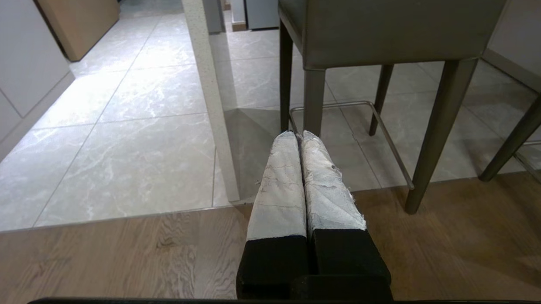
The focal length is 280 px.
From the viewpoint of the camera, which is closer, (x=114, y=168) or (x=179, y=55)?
(x=114, y=168)

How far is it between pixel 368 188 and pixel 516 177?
57.0cm

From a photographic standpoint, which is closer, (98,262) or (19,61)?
(98,262)

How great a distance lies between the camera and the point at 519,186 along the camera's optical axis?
1.01 metres

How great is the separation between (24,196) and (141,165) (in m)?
0.45

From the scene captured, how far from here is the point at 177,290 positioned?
2.628 feet

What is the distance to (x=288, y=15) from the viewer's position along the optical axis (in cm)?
77.3

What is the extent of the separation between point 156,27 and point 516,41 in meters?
2.57

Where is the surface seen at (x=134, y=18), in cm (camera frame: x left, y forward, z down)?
(132.3, 275.4, -130.3)

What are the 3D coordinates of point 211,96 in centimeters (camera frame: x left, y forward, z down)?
(15.0, 73.1, -14.4)

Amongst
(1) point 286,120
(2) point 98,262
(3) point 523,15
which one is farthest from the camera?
(3) point 523,15

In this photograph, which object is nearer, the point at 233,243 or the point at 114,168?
the point at 233,243

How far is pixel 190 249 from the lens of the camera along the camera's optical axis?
89.7 cm

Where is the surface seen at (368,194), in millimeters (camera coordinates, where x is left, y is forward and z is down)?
(-358, 1024, 156)

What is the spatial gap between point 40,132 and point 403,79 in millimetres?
1966

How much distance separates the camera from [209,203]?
40.16 inches

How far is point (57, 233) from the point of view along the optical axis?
97.0 centimetres

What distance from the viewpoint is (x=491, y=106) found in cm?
138.3

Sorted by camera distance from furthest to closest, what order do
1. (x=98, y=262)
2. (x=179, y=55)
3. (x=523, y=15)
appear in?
(x=179, y=55)
(x=523, y=15)
(x=98, y=262)

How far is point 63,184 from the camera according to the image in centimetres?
113.6

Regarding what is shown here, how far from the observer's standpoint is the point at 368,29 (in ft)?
1.75

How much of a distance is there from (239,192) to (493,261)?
2.685 ft

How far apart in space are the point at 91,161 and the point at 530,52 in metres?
2.17
